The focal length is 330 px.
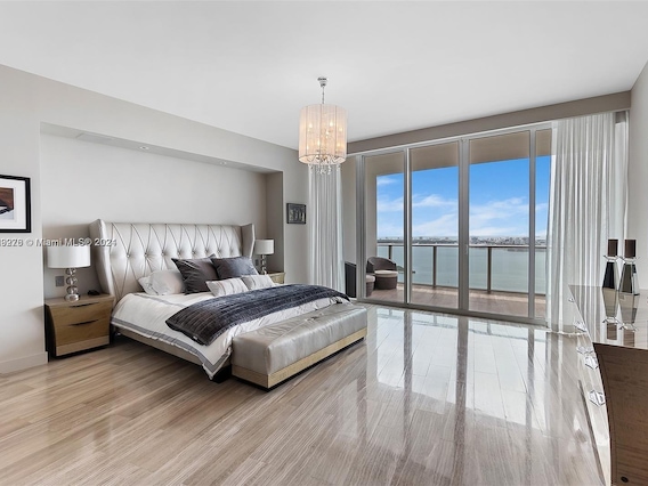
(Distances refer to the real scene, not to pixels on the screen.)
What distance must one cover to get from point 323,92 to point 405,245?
2.72 m

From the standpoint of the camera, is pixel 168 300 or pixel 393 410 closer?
pixel 393 410

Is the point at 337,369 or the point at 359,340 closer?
the point at 337,369

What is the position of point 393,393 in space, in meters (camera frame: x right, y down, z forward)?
(0.52, 1.12, 2.45)

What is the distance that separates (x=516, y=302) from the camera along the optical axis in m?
4.45

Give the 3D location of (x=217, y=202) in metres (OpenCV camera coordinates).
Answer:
(-1.60, -0.61, 5.03)

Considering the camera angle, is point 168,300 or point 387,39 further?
point 168,300

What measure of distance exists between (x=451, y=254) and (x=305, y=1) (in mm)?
3753

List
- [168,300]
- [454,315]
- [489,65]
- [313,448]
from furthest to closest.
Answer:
[454,315] → [168,300] → [489,65] → [313,448]

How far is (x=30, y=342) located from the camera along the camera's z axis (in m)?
3.06

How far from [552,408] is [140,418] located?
9.00 feet

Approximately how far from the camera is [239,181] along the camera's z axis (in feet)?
17.4

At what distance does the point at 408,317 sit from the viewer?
14.9 ft

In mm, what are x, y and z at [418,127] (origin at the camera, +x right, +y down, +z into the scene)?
(1314, -1608, 4529)

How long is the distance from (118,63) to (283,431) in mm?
3116

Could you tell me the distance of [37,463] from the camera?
5.87ft

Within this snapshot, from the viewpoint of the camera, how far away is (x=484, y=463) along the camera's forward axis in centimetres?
168

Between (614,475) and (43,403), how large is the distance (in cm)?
340

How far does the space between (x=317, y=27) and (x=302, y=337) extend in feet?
7.64

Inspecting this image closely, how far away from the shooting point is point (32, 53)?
2657mm

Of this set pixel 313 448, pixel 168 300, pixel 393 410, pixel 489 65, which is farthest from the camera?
pixel 168 300

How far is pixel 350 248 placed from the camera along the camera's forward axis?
5725 mm

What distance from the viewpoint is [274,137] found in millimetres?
4967
